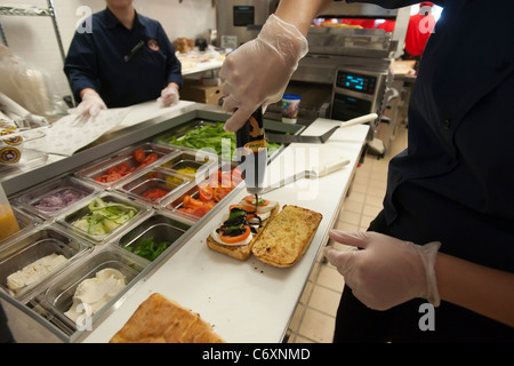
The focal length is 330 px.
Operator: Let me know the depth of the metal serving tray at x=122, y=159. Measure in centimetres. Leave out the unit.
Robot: 74.6
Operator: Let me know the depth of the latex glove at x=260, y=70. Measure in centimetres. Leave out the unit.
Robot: 46.1
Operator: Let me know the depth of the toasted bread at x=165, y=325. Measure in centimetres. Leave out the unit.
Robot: 36.2
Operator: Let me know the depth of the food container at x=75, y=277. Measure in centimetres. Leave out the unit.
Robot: 48.2
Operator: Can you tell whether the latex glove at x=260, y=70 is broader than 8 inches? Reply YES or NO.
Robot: NO
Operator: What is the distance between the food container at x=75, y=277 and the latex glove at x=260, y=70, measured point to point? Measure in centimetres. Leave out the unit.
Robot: 39.8
